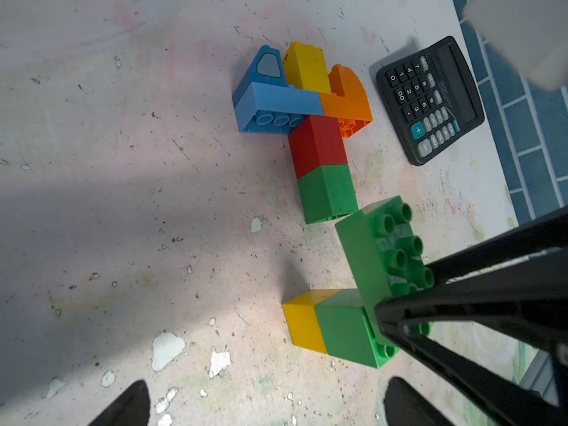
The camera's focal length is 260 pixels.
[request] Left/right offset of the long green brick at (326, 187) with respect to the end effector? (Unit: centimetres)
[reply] Right: 4.6 cm
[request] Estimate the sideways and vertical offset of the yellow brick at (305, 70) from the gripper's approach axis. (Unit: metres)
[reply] Right: 0.031 m; up: 0.103 m
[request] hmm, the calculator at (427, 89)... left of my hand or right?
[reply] Right
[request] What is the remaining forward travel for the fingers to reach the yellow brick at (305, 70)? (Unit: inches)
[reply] ~7.1 in
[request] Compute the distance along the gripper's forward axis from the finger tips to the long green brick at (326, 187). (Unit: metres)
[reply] ~0.133 m
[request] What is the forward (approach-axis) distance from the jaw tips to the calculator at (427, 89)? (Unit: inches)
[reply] ~12.1 in
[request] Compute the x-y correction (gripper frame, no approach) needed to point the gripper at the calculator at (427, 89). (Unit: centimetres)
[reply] Right: 20.2 cm; up: 9.2 cm
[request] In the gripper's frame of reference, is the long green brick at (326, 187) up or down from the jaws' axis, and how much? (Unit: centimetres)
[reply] Up: 2.7 cm
